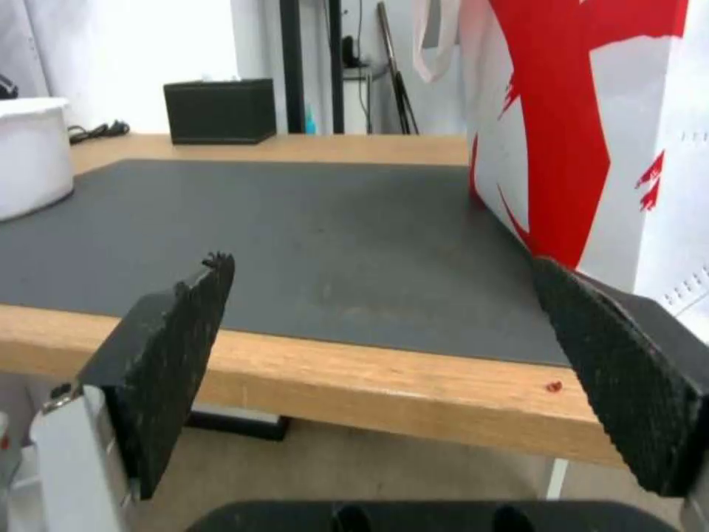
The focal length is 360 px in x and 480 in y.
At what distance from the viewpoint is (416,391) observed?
0.23 metres

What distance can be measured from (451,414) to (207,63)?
34.48 inches

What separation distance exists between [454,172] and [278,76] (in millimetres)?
733

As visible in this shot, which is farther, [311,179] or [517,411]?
[311,179]

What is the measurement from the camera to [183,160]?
0.65 metres

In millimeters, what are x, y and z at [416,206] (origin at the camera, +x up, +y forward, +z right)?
(52, 442, 74)

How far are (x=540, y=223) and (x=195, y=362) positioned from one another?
0.25 m

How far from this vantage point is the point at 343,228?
15.62 inches

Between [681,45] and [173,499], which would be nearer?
[681,45]

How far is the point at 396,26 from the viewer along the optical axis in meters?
2.73

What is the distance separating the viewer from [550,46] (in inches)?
8.78

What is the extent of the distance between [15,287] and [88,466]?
1.225ft

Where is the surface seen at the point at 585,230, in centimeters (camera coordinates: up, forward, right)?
(1.5, 22.8, 14.6)

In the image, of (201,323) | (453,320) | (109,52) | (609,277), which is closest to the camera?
(201,323)

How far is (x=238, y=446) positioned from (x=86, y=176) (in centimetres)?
83.1

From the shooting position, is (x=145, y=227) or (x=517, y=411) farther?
(x=145, y=227)

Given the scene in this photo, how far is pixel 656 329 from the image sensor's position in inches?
3.23

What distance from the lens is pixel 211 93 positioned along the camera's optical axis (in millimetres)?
749

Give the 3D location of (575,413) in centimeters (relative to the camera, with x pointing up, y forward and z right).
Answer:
(-6.7, 21.1, 13.0)

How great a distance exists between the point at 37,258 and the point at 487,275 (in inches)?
17.73

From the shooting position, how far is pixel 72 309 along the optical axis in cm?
29.5

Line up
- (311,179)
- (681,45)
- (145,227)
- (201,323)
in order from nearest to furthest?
(201,323) → (681,45) → (145,227) → (311,179)

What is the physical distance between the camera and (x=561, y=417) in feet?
0.69
